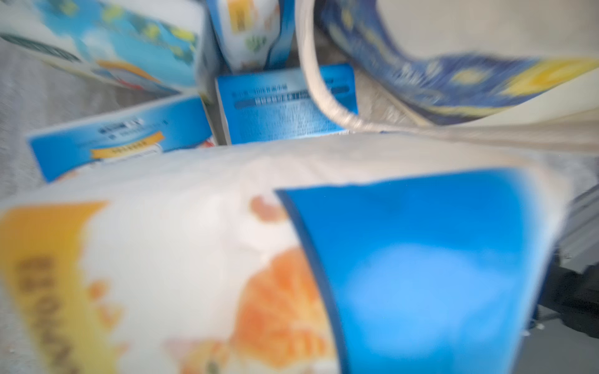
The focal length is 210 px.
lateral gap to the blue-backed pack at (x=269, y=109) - Left 2.4 centimetres.
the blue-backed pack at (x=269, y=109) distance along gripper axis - 14.4 centimetres.
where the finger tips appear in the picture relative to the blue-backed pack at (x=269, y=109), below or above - Below.
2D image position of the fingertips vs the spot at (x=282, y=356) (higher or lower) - Higher.
